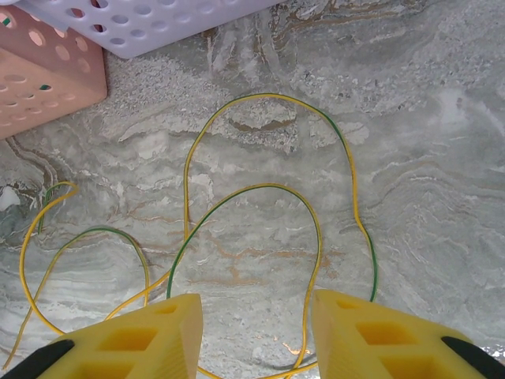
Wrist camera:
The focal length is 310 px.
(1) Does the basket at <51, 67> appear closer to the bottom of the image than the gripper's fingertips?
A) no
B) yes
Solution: A
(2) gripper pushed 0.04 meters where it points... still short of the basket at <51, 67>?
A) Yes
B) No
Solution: A
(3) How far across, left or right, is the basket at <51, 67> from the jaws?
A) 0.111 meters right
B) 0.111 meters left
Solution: B
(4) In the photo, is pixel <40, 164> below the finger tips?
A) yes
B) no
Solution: B
